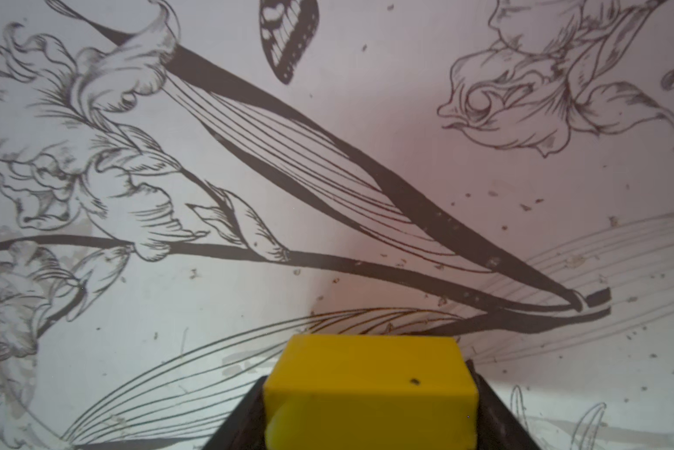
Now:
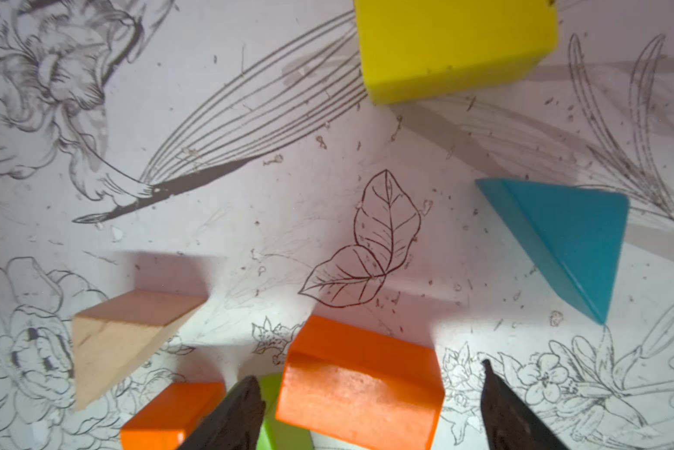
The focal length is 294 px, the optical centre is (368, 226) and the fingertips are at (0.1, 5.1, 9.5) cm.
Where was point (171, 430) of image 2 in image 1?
out of view
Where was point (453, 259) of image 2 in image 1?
out of view
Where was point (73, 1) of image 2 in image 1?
[20, 252]
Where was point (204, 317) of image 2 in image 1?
out of view
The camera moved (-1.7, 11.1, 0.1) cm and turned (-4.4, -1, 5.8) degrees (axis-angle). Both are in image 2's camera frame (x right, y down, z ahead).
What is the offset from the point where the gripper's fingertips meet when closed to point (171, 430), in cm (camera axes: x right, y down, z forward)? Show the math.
Same point in image 1: out of view, so can't triangulate
Depth by eye ≈ 11.9 cm
Right of the camera ≈ -8.0 cm
Down from the camera ≈ 7.7 cm
From the fingertips = (right, down, depth) − fingertips = (-8.0, 7.7, 11.9) − (0.1, 5.1, 9.5) = (-8.1, 2.6, 2.4) cm
Is that point where the fingertips would close? no
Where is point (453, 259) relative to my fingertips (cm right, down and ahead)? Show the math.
Same point in image 1: out of view, so can't triangulate
Depth by eye ≈ 12.9 cm
Right of the camera = (x − centre x) × depth ÷ focal length = (453 − 368) × 12.9 ÷ 294 = 3.7 cm
Down from the camera = (y − centre y) × depth ÷ focal length = (259 − 226) × 12.9 ÷ 294 = 1.4 cm
From the fingertips = (right, down, depth) − fingertips = (3.7, 1.4, 12.9) − (0.1, 5.1, 9.5) = (3.6, -3.7, 3.4) cm
Is that point where the fingertips would close? no
